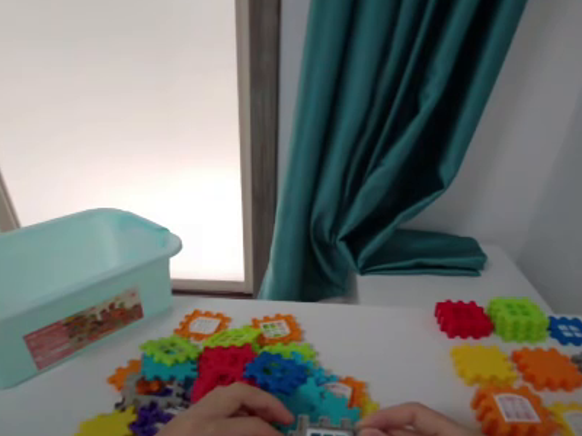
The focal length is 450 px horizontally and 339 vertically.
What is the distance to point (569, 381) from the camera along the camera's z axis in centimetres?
46.5

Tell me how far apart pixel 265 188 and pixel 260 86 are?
0.34 metres

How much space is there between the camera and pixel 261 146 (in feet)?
3.54

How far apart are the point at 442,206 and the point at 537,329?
28.45 inches

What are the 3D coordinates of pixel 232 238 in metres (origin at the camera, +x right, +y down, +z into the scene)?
(-0.198, 0.085, 1.549)

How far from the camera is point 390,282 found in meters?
0.99

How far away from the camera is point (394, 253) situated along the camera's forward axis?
44.67 inches

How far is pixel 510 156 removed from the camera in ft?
3.66

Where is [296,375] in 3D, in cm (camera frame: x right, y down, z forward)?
(0.5, 19.6, 45.0)

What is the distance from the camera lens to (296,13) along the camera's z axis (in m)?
0.89

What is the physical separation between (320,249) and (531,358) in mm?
726

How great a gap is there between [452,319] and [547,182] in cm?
79.2

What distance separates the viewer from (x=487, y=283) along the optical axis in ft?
3.29

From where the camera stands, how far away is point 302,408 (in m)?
0.41

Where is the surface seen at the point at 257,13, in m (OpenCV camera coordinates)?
(-0.069, -0.554, 0.877)

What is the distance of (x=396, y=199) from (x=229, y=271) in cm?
86.9

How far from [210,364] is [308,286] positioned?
845 mm

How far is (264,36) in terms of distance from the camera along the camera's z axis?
90.8 cm
